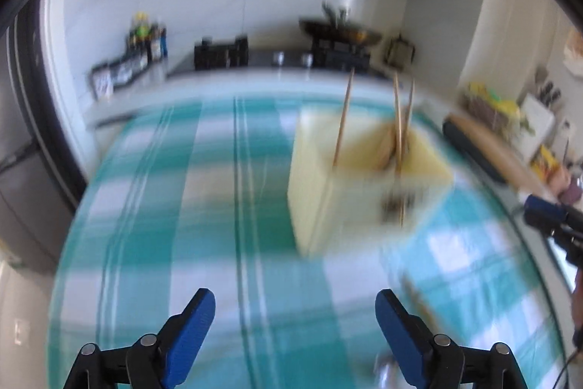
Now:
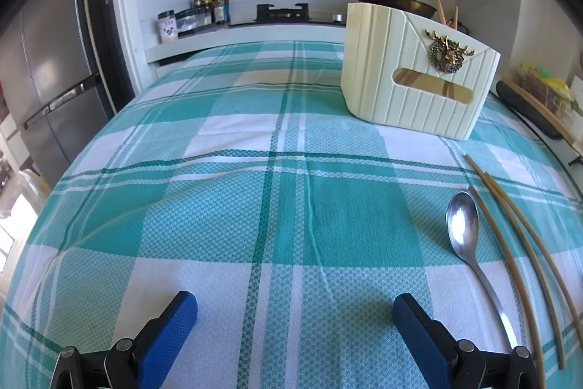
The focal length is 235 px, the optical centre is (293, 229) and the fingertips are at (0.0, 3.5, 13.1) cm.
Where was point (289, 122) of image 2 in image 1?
[248, 283]
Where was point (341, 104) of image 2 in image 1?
[289, 235]
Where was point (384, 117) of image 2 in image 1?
[331, 254]
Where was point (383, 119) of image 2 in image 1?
[329, 256]
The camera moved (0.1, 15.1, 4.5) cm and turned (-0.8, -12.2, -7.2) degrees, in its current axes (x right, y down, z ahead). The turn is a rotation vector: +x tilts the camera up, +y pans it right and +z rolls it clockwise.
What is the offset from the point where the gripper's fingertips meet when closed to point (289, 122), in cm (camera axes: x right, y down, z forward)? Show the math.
In image 1: (248, 283)
Lens distortion: small
With the camera's turn undone = (248, 283) rotated by (0.8, 12.2, 7.2) degrees = (292, 276)
Shift in y = 276 − 122 = 154 px
Pixels from centre = 276 − 229 = 47 px
Depth = (focal length × move down − pixels from centre × move ahead) ÷ shift = (235 × 15.1 − 47 × 4.5) ÷ 154 = (3548.5 − 211.5) ÷ 154 = 3337 ÷ 154 = 21.7 cm
Right of the camera ≈ -0.4 cm
Down from the camera ≈ -10.6 cm
From the fingertips = (right, down, depth) − fingertips = (-0.4, -10.6, 21.7) − (0.0, 3.5, 13.1) = (-0.4, -14.1, 8.6) cm
Between the fingers? no
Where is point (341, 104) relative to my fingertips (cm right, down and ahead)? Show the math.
In image 1: (289, 235)
Lens distortion: too large to triangulate
Depth by eye ≈ 24.0 cm
Right of the camera ≈ 5.5 cm
Down from the camera ≈ -14.4 cm
From the fingertips = (right, down, depth) − fingertips = (5.5, -14.4, 24.0) − (0.0, 3.5, 13.1) = (5.5, -17.9, 10.9) cm
Between the fingers? no
